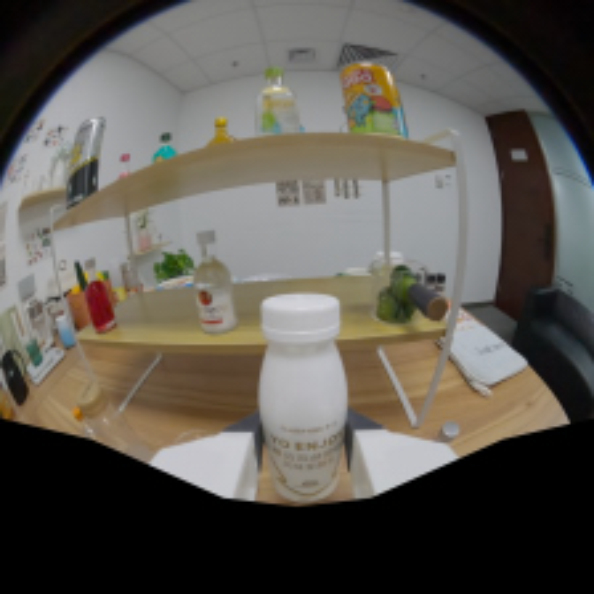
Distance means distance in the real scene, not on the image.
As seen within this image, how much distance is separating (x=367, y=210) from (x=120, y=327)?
2029 millimetres

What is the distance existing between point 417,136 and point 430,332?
7.802ft

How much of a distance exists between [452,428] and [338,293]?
219 millimetres

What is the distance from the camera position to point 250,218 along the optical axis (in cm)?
192.1

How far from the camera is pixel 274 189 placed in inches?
71.98

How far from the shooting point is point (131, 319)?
0.861 ft

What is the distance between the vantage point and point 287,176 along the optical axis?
0.912 ft

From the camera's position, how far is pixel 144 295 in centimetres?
36.7

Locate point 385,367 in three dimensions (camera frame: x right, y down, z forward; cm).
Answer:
(16.0, 12.4, 38.5)

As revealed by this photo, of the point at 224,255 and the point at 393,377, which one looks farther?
the point at 224,255

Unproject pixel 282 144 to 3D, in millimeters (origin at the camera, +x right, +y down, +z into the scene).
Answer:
(-11, -112, 141)

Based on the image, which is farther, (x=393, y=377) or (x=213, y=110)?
(x=213, y=110)

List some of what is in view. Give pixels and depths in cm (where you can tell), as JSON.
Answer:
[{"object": "wooden table", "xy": [518, 399]}, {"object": "colourful can", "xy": [369, 96]}, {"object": "red label", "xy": [213, 290], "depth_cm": 19.9}, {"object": "dark can", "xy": [83, 163]}, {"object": "clear bottle", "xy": [277, 104]}, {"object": "red bottle", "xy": [99, 303], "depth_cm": 21.3}]

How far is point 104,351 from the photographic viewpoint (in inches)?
18.05

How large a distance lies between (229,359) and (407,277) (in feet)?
1.24

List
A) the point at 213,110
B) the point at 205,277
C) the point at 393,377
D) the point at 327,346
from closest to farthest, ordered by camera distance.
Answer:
the point at 327,346 < the point at 205,277 < the point at 393,377 < the point at 213,110

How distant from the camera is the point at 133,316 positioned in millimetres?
272

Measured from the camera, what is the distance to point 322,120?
5.221ft
